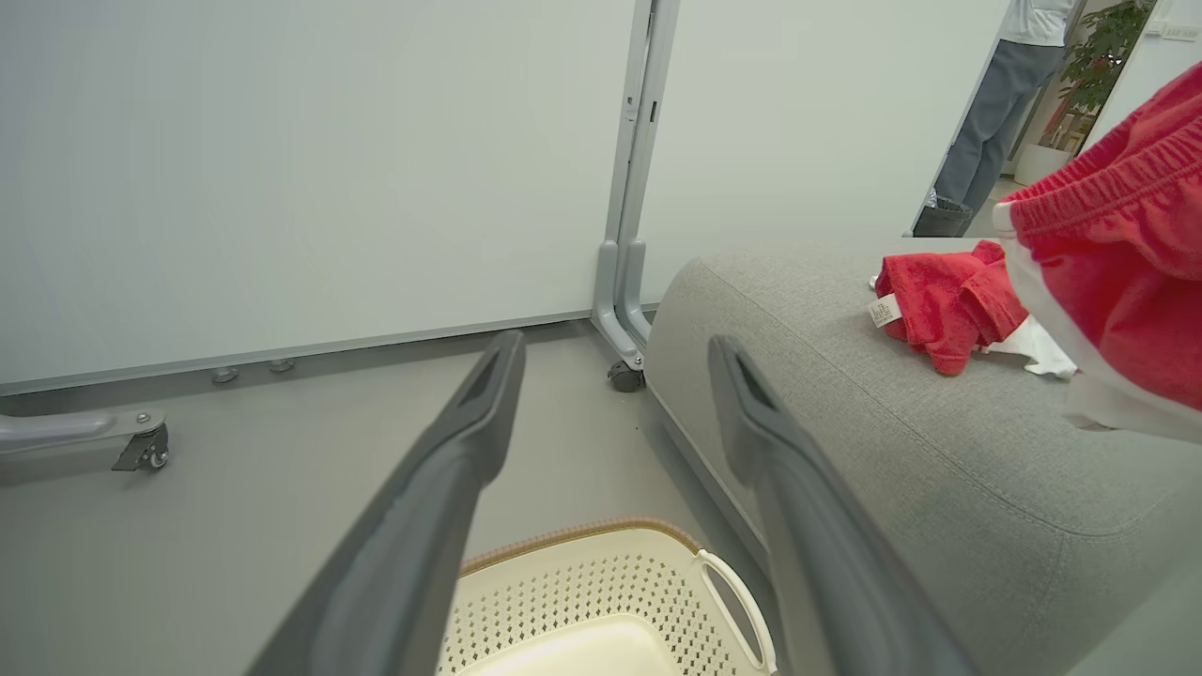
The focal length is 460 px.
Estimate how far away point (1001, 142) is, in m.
1.870
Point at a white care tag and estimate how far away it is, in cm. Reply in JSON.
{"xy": [883, 308], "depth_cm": 44.6}
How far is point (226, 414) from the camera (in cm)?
71.0
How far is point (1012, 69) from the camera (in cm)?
171.4
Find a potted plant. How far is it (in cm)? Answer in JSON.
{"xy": [1103, 67], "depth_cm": 289.2}
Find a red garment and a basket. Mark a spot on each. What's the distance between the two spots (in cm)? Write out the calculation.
Red garment: pixel (958, 301), depth ≈ 40.6 cm
Basket: pixel (590, 599), depth ≈ 50.3 cm
Offset across the image ≈ 46.4 cm
Depth offset = 50.3 − 40.6 = 9.7 cm
Straight-line distance = √(offset across the image² + depth offset²) = √(46.4² + 9.7²) = 47.4 cm
